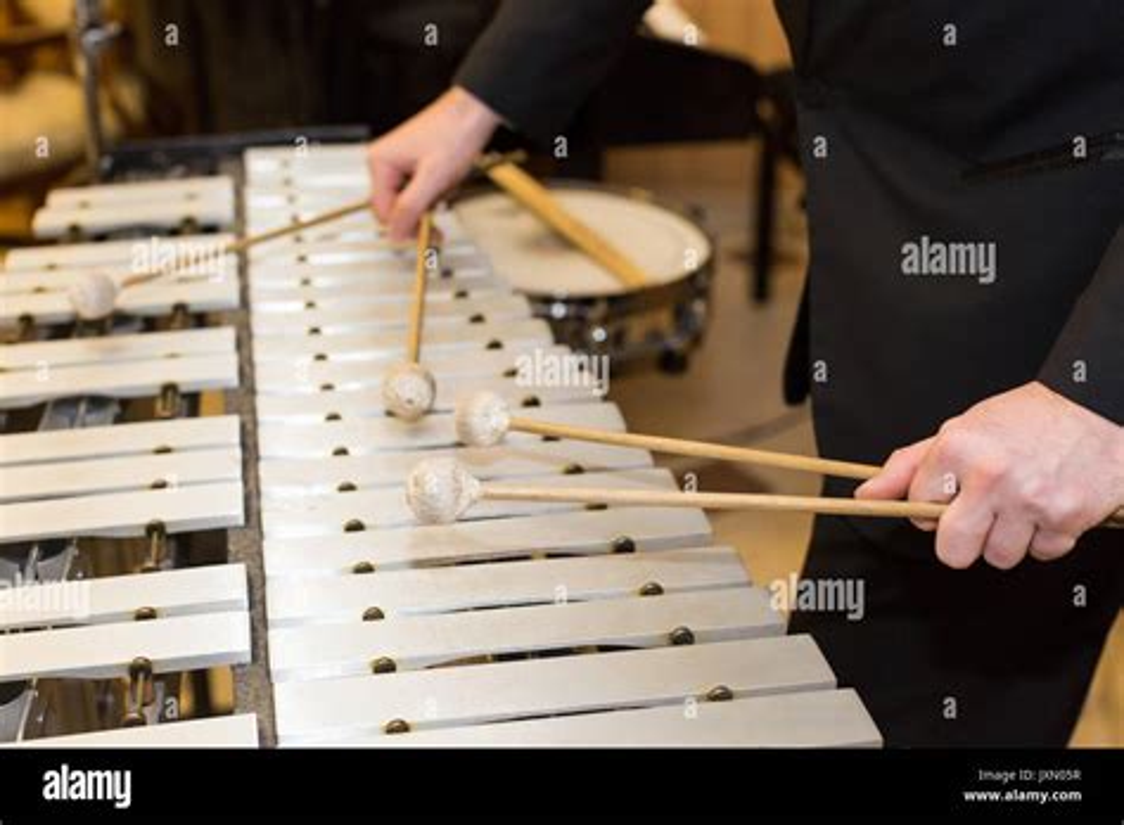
Judging from the image, the white xylophone bar near <546, 688> is about 1.1 ft long.
In the comparison between the snare drum and the wooden mallet shaft near <712, 499>, the closer to the camera is the wooden mallet shaft.
For the mallet near <409, 373> versus the white xylophone bar near <546, 688>, the deeper object is the mallet.
